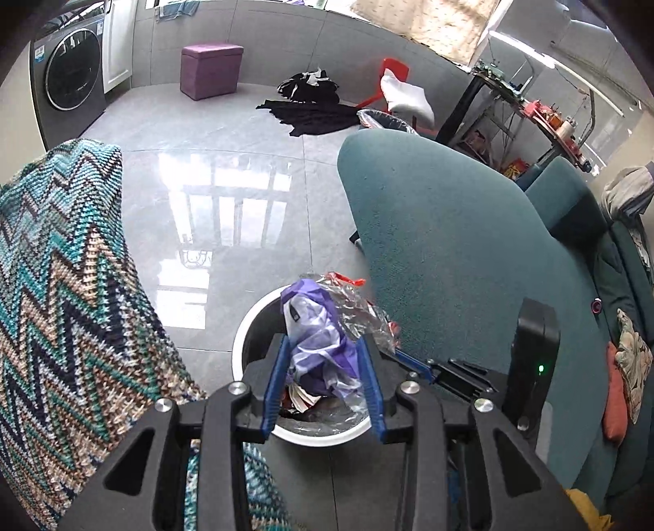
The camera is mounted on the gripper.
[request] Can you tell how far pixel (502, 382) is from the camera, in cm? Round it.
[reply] About 16 cm from the camera.
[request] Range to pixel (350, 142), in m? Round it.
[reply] Around 0.55 m.
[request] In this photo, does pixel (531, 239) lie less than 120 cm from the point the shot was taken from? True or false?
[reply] True
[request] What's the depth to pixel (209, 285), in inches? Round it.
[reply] Looks like 25 in.
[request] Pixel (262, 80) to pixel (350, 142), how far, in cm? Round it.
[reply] 142 cm or so.
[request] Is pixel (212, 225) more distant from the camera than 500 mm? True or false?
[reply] True
